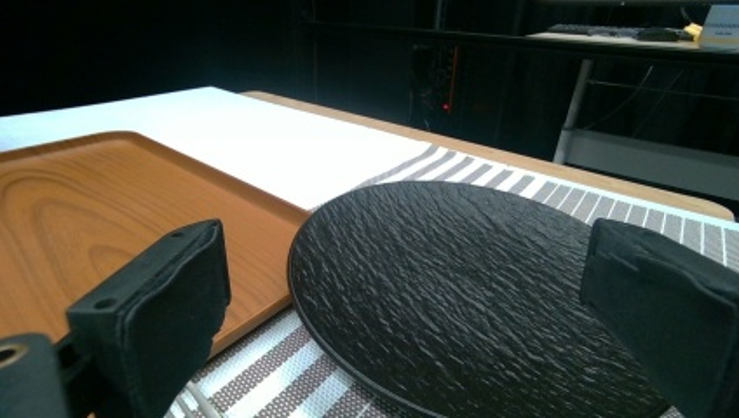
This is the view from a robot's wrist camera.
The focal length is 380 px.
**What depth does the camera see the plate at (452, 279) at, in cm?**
Its depth is about 23 centimetres.

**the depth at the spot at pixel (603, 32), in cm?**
Around 120 centimetres.

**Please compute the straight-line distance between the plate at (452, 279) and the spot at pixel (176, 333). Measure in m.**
0.18 metres or so.

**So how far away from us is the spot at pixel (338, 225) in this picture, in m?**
Its depth is about 0.25 metres.

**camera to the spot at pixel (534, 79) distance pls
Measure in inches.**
About 62 inches.

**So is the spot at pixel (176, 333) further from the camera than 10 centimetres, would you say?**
No.

